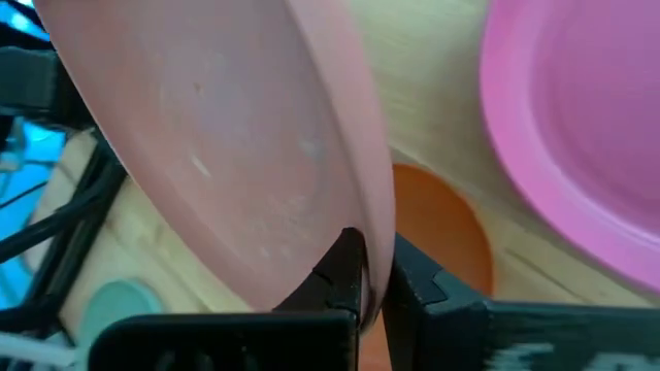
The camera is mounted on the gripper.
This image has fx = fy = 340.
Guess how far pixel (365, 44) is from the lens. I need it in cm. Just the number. 19.7
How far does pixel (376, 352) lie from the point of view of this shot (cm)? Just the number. 30.9
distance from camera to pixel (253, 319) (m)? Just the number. 0.035
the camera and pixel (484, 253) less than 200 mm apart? no
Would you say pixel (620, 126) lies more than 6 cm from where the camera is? yes
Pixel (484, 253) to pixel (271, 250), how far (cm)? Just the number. 19.6
